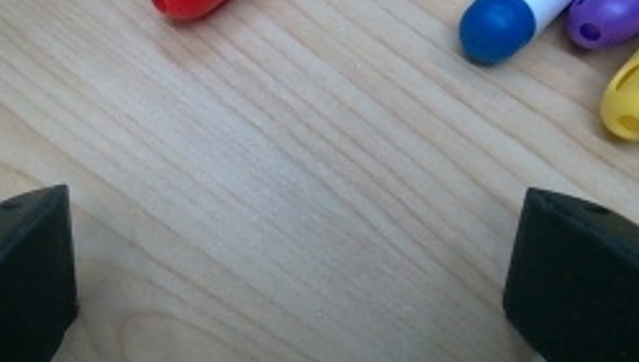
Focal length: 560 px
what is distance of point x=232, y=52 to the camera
5.1 in.
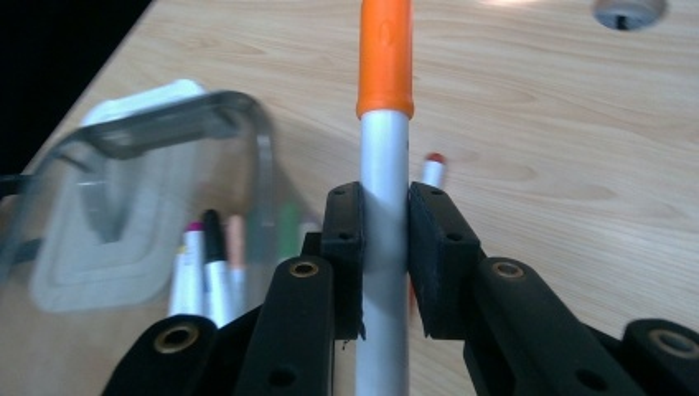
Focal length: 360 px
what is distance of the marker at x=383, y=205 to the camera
3.7 in.
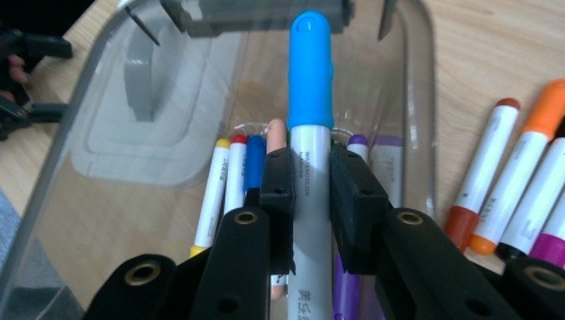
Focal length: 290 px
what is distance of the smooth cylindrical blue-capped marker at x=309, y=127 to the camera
4.0 in.
